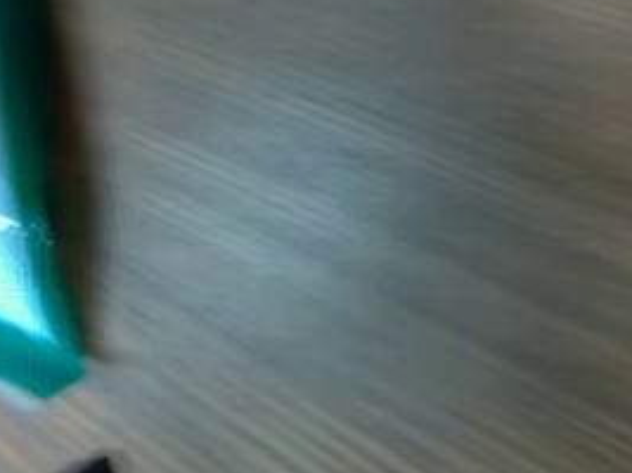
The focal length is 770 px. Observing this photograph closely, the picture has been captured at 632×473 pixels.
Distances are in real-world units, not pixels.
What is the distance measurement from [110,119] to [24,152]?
22 millimetres

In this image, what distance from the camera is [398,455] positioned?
0.16 m

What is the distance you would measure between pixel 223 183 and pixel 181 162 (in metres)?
0.01

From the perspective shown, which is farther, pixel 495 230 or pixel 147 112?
pixel 147 112

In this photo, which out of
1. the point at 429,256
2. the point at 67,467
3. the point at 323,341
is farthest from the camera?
the point at 67,467

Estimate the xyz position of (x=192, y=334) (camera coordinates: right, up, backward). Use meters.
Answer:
(-0.028, -0.022, -0.182)

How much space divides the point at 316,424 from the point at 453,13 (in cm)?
9.3

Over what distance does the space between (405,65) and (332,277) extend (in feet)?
0.15

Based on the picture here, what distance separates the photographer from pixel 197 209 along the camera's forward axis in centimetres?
16.6

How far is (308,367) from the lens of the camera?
0.16 meters

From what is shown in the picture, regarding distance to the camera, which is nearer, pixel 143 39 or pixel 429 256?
pixel 429 256

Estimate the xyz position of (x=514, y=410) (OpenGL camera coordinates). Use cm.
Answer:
(3.6, -3.1, -13.5)

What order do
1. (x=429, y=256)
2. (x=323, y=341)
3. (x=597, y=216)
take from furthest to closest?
1. (x=323, y=341)
2. (x=429, y=256)
3. (x=597, y=216)

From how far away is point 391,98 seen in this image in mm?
128

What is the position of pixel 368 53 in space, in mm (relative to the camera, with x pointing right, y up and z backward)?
(9, 31, -127)

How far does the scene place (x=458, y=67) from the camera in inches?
4.66

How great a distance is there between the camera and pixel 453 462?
0.15m

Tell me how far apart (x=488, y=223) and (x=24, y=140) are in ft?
0.36

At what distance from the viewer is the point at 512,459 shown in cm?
13.9

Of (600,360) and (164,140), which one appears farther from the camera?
(164,140)

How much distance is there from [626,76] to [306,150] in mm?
60

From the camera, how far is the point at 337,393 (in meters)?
0.16

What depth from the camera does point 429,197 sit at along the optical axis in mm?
130
